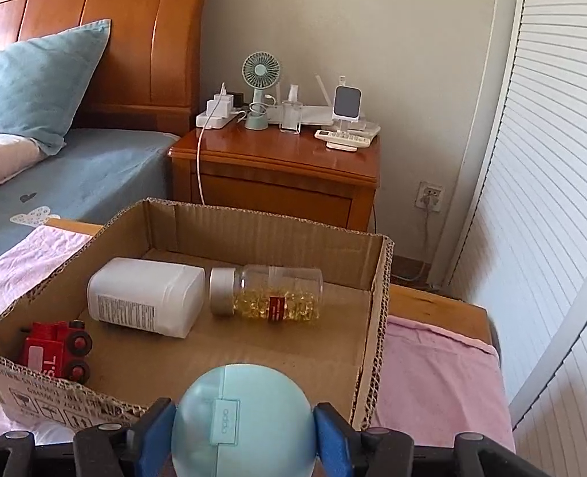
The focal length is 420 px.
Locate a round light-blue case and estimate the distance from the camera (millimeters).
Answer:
(242, 439), 109 millimeters

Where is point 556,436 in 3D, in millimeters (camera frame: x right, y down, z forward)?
(375, 249, 462)

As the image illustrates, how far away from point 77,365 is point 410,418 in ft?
0.840

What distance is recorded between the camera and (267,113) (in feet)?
3.708

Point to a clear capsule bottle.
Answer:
(268, 299)

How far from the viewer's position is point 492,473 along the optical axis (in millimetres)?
74

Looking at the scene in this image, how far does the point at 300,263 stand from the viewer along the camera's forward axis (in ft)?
1.385

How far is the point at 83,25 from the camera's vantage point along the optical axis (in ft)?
3.400

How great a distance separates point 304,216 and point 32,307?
29.75 inches

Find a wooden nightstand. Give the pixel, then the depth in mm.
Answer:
(276, 170), 934 mm

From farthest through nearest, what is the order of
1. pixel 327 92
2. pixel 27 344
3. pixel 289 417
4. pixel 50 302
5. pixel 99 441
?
pixel 327 92 → pixel 50 302 → pixel 27 344 → pixel 289 417 → pixel 99 441

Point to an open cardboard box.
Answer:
[42,370]

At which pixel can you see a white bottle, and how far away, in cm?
(145, 297), 30.9 cm

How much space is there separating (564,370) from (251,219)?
18.91 inches

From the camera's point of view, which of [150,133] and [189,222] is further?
[150,133]

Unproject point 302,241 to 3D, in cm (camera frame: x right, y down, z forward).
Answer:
(0.9, 0.3, 41.1)

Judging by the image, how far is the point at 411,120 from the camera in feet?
4.020

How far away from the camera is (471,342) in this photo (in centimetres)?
38.6

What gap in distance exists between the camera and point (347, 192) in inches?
37.02

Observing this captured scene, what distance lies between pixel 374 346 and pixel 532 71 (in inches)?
36.79

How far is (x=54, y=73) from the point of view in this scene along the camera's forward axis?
3.060 feet

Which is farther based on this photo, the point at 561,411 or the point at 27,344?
the point at 561,411
